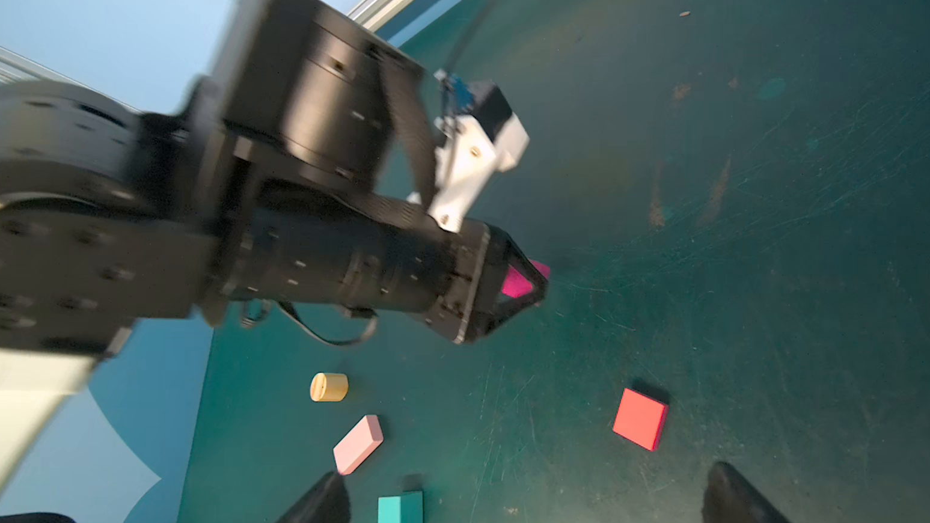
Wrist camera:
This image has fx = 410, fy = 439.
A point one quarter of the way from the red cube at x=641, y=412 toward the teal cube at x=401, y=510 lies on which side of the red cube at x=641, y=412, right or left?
Left
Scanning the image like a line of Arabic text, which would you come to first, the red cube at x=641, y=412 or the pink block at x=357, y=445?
The red cube
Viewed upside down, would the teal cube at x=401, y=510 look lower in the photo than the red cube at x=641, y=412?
No
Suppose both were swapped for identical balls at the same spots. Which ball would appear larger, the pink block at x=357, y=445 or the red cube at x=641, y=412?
The red cube
